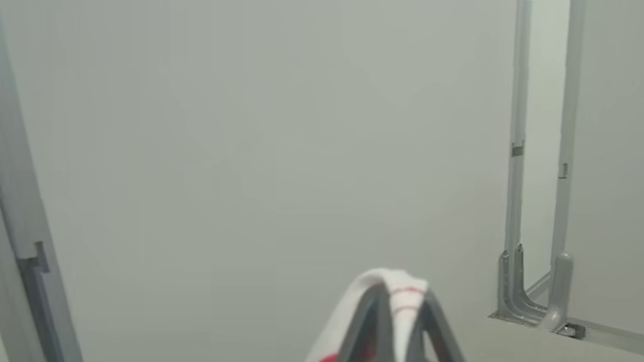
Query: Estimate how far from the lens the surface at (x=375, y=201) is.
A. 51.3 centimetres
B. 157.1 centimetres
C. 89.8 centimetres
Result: C
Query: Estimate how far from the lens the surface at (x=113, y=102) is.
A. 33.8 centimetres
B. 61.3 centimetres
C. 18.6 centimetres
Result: B
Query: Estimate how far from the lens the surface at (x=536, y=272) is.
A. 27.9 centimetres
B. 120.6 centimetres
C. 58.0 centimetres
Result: B
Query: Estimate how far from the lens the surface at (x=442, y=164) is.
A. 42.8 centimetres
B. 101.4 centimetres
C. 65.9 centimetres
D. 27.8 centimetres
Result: B
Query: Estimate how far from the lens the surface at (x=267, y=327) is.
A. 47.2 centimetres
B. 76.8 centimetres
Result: B
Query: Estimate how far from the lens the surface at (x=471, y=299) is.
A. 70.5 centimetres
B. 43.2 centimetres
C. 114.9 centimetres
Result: C
